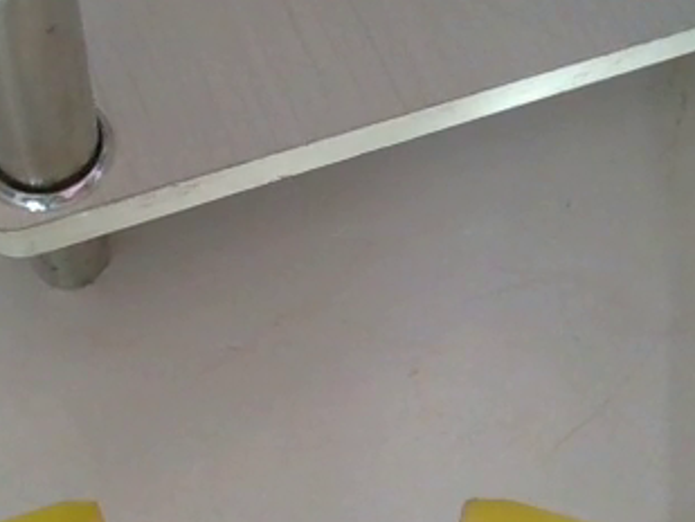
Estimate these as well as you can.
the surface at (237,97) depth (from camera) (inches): 8
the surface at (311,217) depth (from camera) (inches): 11
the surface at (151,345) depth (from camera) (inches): 10
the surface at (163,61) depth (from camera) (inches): 8
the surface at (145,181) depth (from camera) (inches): 8
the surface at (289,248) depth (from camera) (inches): 11
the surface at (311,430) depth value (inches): 10
